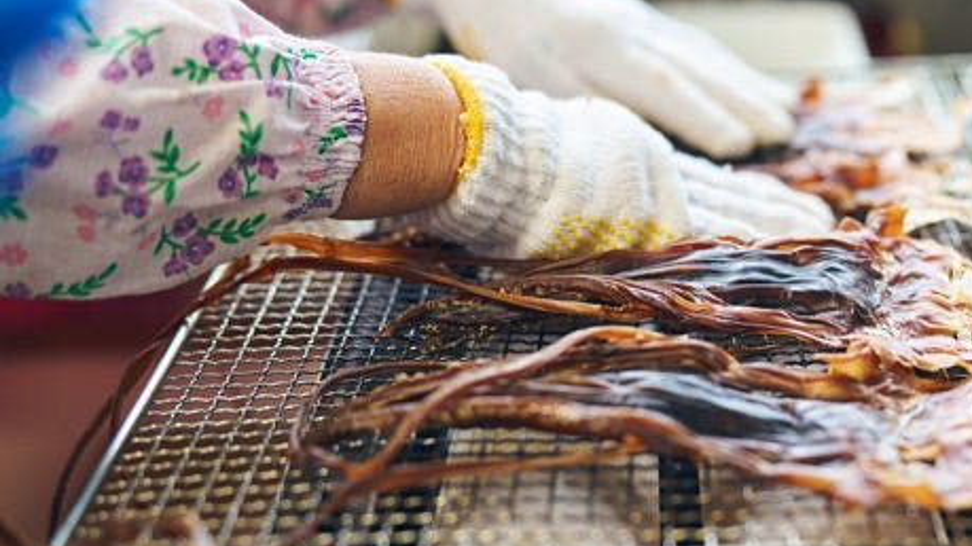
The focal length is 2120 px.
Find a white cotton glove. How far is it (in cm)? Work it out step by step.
Pixel: (591, 178)
Opposite edges: (464, 157), (829, 221)
Apparent size = √((829 − 464)² + (221 − 157)²) = 371 px
Real size ≈ 15.5 cm
Distance from the camera = focal length × real size / apparent size = 2120 × 15.5 / 371 = 88.6 cm
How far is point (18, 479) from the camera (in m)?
1.090
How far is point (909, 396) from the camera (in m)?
0.818
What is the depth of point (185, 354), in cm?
87.8
